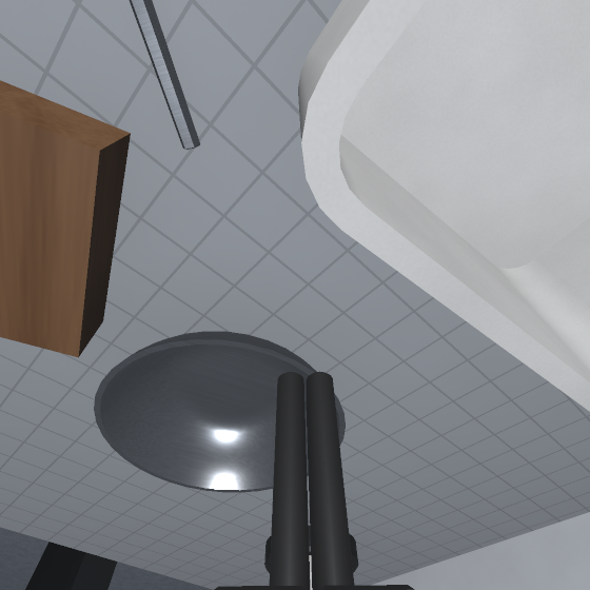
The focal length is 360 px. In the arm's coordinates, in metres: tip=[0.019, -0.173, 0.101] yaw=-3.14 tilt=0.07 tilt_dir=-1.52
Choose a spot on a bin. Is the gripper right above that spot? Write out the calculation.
Bin: at (468, 157)
Spot straight below the gripper: (302, 288)
Error right in the image ≈ 0.065 m
Error up in the image ≈ 0.064 m
Image right, in the arm's axes = (cos(yaw), sin(yaw)) = (cos(-3.14), sin(-3.14)) = (-1.000, -0.002)
Image up, in the arm's axes = (-sin(yaw), cos(yaw)) = (0.002, -1.000)
Move = error right * image right + error up * image up = 0.065 * (-1.000, -0.002) + 0.064 * (0.002, -1.000) = (-0.065, -0.064) m
Target = tip + move = (0.019, -0.173) + (-0.065, -0.064) = (-0.046, -0.237) m
Length of the move = sqrt((-0.065)^2 + (-0.064)^2) = 0.091 m
Lined up (within 0.02 m)? 0.091 >= 0.02, so no
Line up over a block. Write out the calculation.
Block: at (56, 219)
Spot straight below the gripper: (302, 288)
Error right in the image ≈ -0.090 m
Error up in the image ≈ 0.049 m
Image right, in the arm's axes = (cos(yaw), sin(yaw)) = (cos(-3.14), sin(-3.14)) = (-1.000, -0.002)
Image up, in the arm's axes = (-sin(yaw), cos(yaw)) = (0.002, -1.000)
Move = error right * image right + error up * image up = -0.090 * (-1.000, -0.002) + 0.049 * (0.002, -1.000) = (0.090, -0.049) m
Target = tip + move = (0.019, -0.173) + (0.090, -0.049) = (0.109, -0.222) m
Length of the move = sqrt(0.090^2 + (-0.049)^2) = 0.102 m
Lined up to begin with (within 0.02 m)? 0.102 >= 0.02, so no
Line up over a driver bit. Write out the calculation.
Driver bit: at (165, 71)
Spot straight below the gripper: (302, 288)
Error right in the image ≈ -0.047 m
Error up in the image ≈ 0.093 m
Image right, in the arm's axes = (cos(yaw), sin(yaw)) = (cos(-3.14), sin(-3.14)) = (-1.000, -0.002)
Image up, in the arm's axes = (-sin(yaw), cos(yaw)) = (0.002, -1.000)
Move = error right * image right + error up * image up = -0.047 * (-1.000, -0.002) + 0.093 * (0.002, -1.000) = (0.047, -0.093) m
Target = tip + move = (0.019, -0.173) + (0.047, -0.093) = (0.066, -0.266) m
Length of the move = sqrt(0.047^2 + (-0.093)^2) = 0.104 m
Lined up to begin with (within 0.02 m)? 0.104 >= 0.02, so no
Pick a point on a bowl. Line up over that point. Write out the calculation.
Bowl: at (200, 409)
Spot straight below the gripper: (302, 288)
Error right in the image ≈ -0.064 m
Error up in the image ≈ -0.091 m
Image right, in the arm's axes = (cos(yaw), sin(yaw)) = (cos(-3.14), sin(-3.14)) = (-1.000, -0.002)
Image up, in the arm's axes = (-sin(yaw), cos(yaw)) = (0.002, -1.000)
Move = error right * image right + error up * image up = -0.064 * (-1.000, -0.002) + (-0.091) * (0.002, -1.000) = (0.064, 0.091) m
Target = tip + move = (0.019, -0.173) + (0.064, 0.091) = (0.083, -0.082) m
Length of the move = sqrt(0.064^2 + 0.091^2) = 0.111 m
Lined up to begin with (within 0.02 m)? 0.111 >= 0.02, so no
